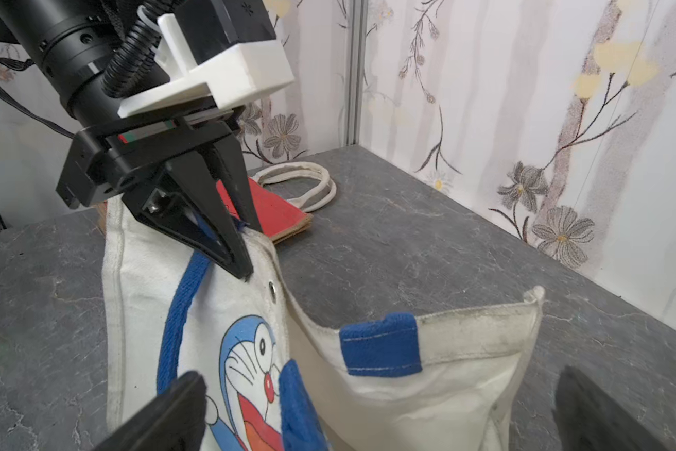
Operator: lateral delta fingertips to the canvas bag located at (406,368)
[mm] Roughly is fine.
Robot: 16 to the right
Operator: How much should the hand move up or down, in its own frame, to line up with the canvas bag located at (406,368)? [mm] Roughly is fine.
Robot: 76 down
